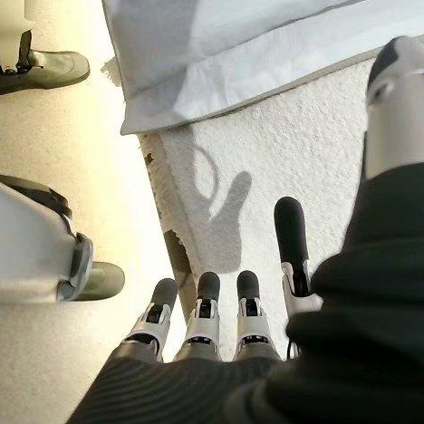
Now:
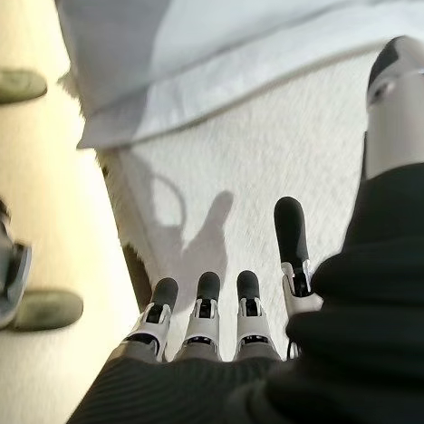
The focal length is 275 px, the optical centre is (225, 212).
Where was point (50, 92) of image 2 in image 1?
[93, 74]
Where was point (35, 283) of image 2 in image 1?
hidden
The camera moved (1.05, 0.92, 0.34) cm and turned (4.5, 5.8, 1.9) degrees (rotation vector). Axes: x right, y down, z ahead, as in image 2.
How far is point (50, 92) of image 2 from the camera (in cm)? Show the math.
Match in image 1: (93, 74)
Lens distortion: small
Without the rotation = (93, 74) rotated by (-4.5, -5.8, -1.9) degrees = (58, 98)
Disparity in x = 58 - 50 = 8 px, too small to triangulate
Depth by eye ≈ 47.1 cm
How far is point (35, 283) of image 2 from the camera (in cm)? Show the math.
Match in image 1: hidden, so can't triangulate
Depth by eye ≈ 40.8 cm
